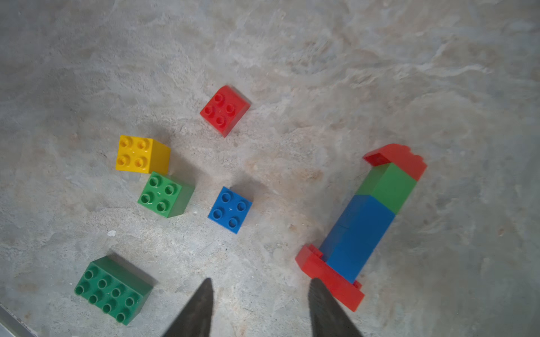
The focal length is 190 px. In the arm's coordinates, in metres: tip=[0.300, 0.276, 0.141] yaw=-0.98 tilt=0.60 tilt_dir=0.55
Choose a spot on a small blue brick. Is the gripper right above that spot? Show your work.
Small blue brick: at (231, 207)
Spot straight below the gripper: (261, 239)
Offset right in the image ≈ -0.029 m
Offset up in the image ≈ 0.034 m
Image right, in the arm's axes = (cos(yaw), sin(yaw)) = (cos(-0.98), sin(-0.98)) = (0.557, -0.830)
Image up, in the arm's axes = (-sin(yaw), cos(yaw)) = (0.830, 0.557)
Move = offset right × image right + offset up × image up = -0.029 × (0.557, -0.830) + 0.034 × (0.830, 0.557) = (0.012, 0.043) m
Goal = tip + move = (0.300, 0.276) + (0.012, 0.043) = (0.312, 0.319) m
Distance to move = √(0.012² + 0.043²) = 0.045 m
Lined up (within 0.02 m)? 0.045 ≥ 0.02, so no
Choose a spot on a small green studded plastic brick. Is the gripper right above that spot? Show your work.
Small green studded plastic brick: at (111, 288)
Spot straight below the gripper: (261, 239)
Offset right in the image ≈ -0.151 m
Offset up in the image ≈ -0.042 m
Image right, in the arm's axes = (cos(yaw), sin(yaw)) = (cos(-0.98), sin(-0.98)) = (0.557, -0.830)
Image up, in the arm's axes = (-sin(yaw), cos(yaw)) = (0.830, 0.557)
Move = offset right × image right + offset up × image up = -0.151 × (0.557, -0.830) + (-0.042) × (0.830, 0.557) = (-0.119, 0.102) m
Goal = tip + move = (0.300, 0.276) + (-0.119, 0.102) = (0.181, 0.378) m
Distance to move = √((-0.119)² + 0.102²) = 0.157 m
Lined up (within 0.02 m)? 0.157 ≥ 0.02, so no
